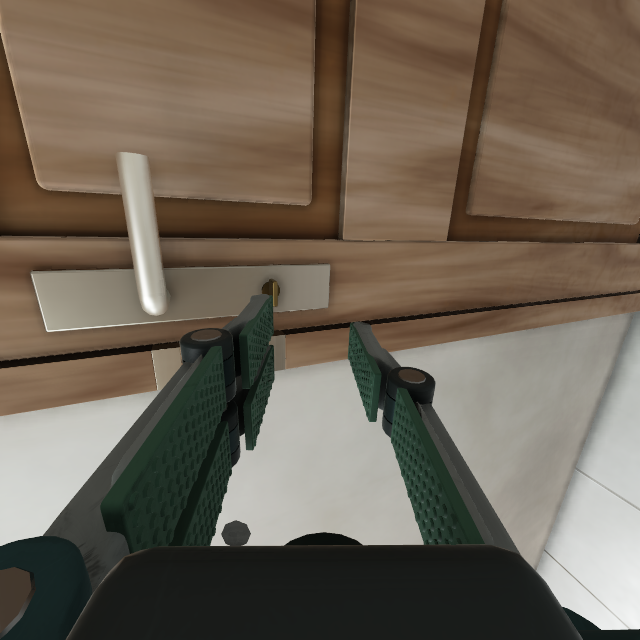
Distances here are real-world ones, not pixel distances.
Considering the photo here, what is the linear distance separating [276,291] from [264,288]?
22 millimetres

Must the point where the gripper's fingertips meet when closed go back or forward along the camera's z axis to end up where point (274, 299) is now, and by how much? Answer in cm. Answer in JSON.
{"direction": "forward", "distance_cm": 16.3}

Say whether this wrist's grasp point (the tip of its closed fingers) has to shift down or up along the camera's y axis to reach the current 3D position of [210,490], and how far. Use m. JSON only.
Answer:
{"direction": "down", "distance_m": 0.036}

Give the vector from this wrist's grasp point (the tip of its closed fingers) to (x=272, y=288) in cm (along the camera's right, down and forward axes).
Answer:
(-4.9, -5.7, 16.0)

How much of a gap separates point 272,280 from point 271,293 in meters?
0.015

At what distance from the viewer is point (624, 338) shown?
87.4cm

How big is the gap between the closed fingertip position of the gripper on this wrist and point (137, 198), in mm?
192

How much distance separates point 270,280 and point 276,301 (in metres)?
0.025

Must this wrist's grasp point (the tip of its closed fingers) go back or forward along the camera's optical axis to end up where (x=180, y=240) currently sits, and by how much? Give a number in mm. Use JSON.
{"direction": "forward", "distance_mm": 133}

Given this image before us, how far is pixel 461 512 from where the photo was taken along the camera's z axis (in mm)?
68

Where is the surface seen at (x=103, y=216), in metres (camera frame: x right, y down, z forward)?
(-0.210, -0.101, 0.286)

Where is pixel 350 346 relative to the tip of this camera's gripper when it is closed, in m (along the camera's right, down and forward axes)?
(0.025, -0.004, 0.014)

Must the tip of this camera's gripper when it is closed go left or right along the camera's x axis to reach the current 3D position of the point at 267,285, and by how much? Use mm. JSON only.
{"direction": "left", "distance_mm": 57}

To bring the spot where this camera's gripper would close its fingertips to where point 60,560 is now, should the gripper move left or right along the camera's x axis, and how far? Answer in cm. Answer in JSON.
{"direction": "left", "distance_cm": 3.1}

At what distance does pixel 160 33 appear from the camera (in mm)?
258

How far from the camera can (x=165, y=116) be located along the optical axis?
0.906ft

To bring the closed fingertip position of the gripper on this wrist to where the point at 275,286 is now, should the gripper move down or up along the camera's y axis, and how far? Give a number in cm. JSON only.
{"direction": "up", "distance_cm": 5.9}

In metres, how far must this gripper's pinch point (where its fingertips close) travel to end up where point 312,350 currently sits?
0.230

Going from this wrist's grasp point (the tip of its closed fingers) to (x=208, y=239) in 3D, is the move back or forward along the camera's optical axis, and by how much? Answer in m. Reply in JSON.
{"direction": "forward", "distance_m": 0.144}

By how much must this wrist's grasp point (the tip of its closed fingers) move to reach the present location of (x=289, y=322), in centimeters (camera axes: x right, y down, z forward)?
(-3.5, -1.8, 21.0)
